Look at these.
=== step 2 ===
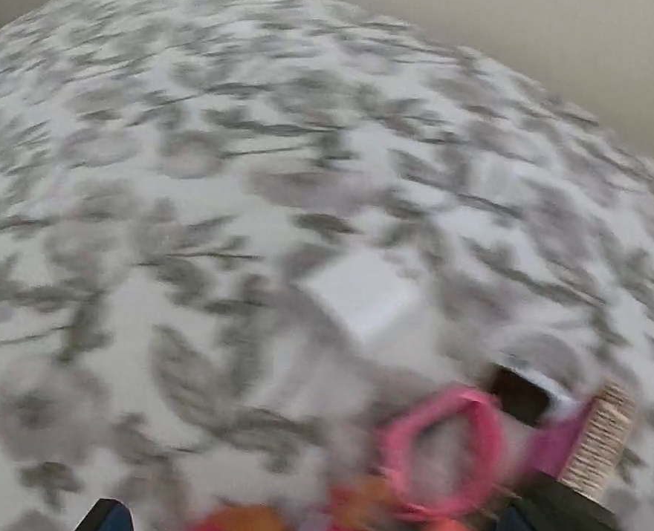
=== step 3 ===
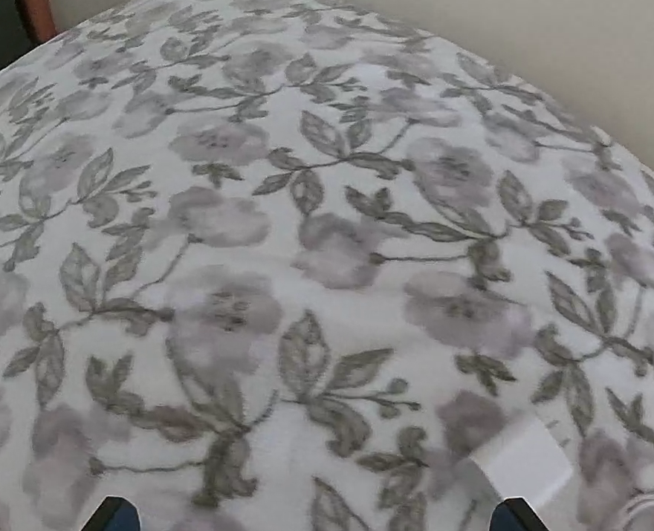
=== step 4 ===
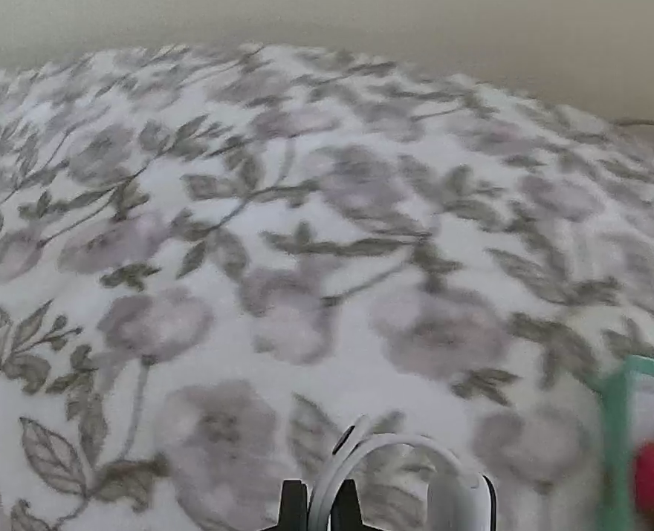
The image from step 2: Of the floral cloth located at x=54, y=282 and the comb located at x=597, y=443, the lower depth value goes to the comb.
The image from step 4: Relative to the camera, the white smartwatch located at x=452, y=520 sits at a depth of 4 in.
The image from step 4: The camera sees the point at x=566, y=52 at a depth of 16 in.
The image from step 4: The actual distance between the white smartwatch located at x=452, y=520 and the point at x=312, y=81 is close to 15 in.
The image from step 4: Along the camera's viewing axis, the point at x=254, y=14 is 18 in out.
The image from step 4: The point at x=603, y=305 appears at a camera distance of 10 in.
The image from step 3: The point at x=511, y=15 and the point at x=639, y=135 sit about 7 in from each other.
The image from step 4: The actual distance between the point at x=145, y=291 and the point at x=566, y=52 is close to 18 in.
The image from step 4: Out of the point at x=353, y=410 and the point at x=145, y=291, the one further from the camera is the point at x=145, y=291.
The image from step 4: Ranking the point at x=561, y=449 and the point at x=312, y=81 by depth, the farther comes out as the point at x=312, y=81.
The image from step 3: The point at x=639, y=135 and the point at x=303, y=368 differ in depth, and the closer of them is the point at x=303, y=368.
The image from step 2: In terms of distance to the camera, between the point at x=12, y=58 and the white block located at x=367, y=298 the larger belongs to the point at x=12, y=58.
